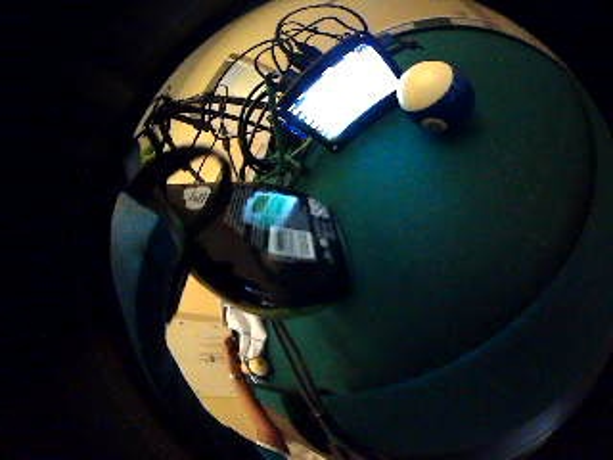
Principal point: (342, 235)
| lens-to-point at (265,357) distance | 24 cm |
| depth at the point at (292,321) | 19 cm |
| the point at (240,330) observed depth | 24 cm |
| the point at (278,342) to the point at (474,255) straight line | 31 cm |
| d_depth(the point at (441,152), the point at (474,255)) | 2 cm |
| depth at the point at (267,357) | 24 cm |
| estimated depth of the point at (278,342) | 21 cm |
